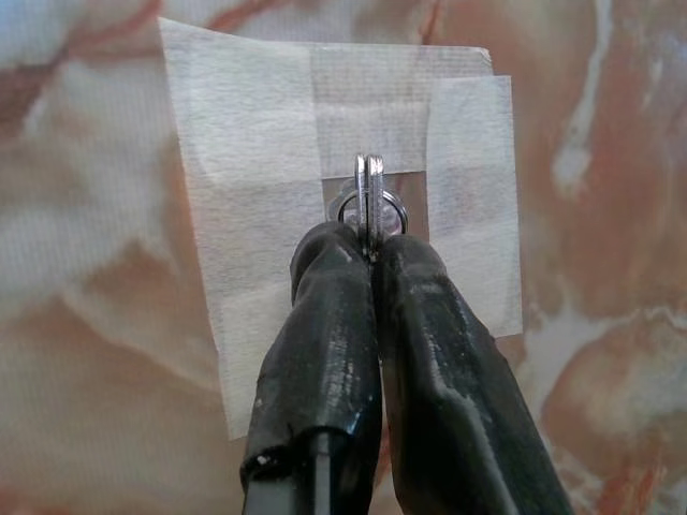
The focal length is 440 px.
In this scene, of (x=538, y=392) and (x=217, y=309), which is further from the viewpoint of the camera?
(x=538, y=392)

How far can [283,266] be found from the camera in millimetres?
115

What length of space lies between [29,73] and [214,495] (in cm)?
11.5

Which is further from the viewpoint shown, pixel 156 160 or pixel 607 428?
pixel 607 428

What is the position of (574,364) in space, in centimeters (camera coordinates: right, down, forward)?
(9.3, 4.4, 16.4)

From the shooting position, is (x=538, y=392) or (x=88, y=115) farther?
(x=538, y=392)

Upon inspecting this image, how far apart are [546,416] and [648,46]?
0.142 meters

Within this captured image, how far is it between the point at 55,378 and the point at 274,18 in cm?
10.2

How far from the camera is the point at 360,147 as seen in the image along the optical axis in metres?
0.117

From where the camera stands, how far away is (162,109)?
10.0cm

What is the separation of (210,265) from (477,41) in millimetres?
101

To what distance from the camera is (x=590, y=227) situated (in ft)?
0.509

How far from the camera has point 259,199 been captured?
110mm

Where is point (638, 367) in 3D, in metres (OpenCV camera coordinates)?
(0.129, 0.049, 0.179)

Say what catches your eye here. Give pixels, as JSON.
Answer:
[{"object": "silver key ring", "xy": [370, 197]}]

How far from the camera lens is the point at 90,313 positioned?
4.04 inches

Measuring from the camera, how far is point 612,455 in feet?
0.598

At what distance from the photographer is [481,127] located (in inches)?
5.13
